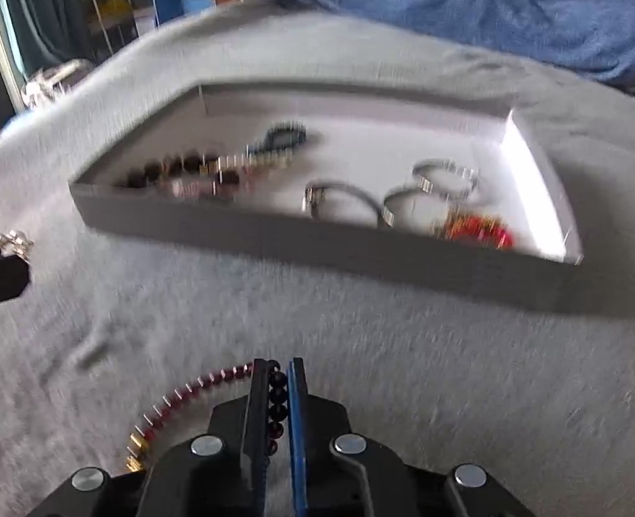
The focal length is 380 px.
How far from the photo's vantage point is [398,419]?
139 mm

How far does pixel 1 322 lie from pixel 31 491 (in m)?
0.113

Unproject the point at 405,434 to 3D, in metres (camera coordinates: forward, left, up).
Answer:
(0.134, -0.035, -0.067)

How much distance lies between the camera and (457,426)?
136 mm

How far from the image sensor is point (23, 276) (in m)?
0.119

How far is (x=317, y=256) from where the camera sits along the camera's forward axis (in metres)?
0.188

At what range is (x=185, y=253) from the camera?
20.6 cm

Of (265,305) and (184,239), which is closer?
(265,305)

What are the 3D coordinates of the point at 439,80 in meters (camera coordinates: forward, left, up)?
(0.437, -0.161, 0.228)

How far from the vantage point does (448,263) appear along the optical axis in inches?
6.71

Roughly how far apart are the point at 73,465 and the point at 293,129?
0.285 metres

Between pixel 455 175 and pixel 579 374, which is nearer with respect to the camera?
pixel 579 374

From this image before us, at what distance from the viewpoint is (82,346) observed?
15.9 cm

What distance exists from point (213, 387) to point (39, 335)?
0.354ft

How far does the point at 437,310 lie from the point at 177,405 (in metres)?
0.126

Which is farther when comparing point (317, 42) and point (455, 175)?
point (317, 42)

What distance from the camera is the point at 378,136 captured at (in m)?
0.301
